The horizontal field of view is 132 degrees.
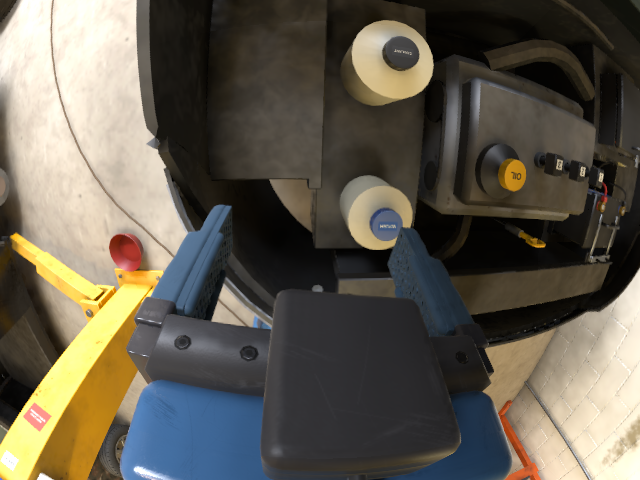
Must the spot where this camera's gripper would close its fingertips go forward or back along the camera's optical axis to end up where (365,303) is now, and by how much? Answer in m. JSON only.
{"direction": "back", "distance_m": 0.103}

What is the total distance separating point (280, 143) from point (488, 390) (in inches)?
108.23

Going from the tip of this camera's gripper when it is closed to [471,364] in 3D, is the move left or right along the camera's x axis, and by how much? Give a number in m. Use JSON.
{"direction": "right", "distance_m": 0.048}

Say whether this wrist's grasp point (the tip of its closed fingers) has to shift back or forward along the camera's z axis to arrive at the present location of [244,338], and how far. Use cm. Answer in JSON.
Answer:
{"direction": "back", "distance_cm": 9.1}

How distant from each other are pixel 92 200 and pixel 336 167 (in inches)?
54.96

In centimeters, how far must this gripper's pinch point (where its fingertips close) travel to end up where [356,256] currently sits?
59.5

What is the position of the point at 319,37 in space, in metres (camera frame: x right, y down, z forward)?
(-0.001, -0.399, 0.448)

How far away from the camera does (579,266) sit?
1.977 feet

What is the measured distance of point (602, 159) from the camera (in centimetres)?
60.2

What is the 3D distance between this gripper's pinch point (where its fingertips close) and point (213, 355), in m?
0.104

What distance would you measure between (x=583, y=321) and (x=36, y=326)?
4182 millimetres

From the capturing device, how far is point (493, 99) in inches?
16.35

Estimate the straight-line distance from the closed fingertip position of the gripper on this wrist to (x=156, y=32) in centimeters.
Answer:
34.4

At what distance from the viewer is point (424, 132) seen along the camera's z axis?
1.989 feet

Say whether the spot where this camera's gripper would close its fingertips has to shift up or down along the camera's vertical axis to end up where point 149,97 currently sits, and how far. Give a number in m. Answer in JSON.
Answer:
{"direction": "up", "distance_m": 0.177}

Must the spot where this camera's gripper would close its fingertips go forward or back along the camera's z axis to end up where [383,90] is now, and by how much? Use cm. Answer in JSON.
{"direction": "forward", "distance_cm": 25.6}

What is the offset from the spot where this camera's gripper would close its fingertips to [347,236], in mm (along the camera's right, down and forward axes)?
(70, -7, 516)

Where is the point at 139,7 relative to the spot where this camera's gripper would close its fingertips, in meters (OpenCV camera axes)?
(-0.213, -0.276, 0.040)

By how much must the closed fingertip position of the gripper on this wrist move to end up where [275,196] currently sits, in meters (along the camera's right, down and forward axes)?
(-0.146, -0.144, 0.758)

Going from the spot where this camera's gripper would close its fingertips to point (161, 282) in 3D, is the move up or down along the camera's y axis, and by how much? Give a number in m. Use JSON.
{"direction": "down", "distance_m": 0.017}
